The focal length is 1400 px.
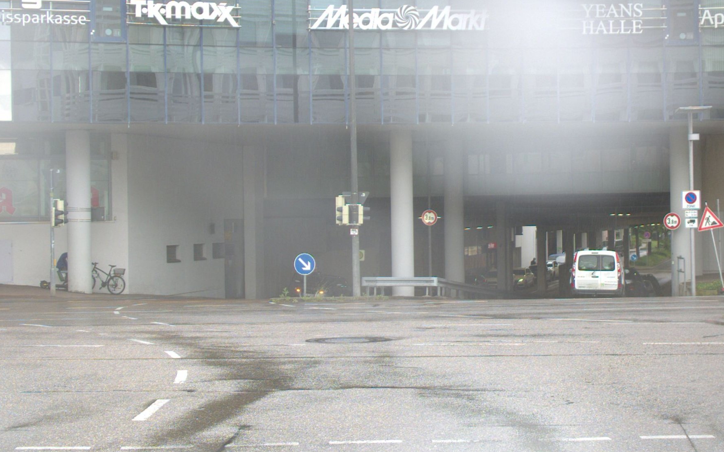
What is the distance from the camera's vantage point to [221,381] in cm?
1419

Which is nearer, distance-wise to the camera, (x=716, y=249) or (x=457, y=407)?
(x=457, y=407)

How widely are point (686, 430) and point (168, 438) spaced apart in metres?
3.71

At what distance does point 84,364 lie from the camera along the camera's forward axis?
16442mm

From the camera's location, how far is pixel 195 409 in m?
11.9

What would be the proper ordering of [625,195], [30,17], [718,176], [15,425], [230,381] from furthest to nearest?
1. [625,195]
2. [718,176]
3. [30,17]
4. [230,381]
5. [15,425]

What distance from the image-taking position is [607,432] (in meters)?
10.0

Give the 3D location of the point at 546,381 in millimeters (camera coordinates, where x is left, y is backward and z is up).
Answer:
(-1807, -13692, -1509)

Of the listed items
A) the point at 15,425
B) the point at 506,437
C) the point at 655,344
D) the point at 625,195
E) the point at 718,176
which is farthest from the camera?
the point at 625,195

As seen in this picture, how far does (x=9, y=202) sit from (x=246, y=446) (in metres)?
40.5

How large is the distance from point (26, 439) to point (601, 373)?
21.1 ft

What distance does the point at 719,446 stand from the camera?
9381mm

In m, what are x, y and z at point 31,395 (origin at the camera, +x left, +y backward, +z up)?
(3.03, -12.86, -1.54)

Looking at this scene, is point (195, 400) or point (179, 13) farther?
point (179, 13)

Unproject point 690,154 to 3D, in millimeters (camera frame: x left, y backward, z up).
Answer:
(-11763, -50184, 2551)

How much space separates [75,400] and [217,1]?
34945 millimetres

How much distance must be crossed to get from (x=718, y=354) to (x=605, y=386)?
4107 millimetres

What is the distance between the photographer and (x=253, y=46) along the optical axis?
4597 centimetres

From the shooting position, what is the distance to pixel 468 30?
4725 cm

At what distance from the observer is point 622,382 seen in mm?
13456

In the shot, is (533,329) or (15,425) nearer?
(15,425)

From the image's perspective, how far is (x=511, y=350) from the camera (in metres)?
17.9

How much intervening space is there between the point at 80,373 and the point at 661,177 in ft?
143
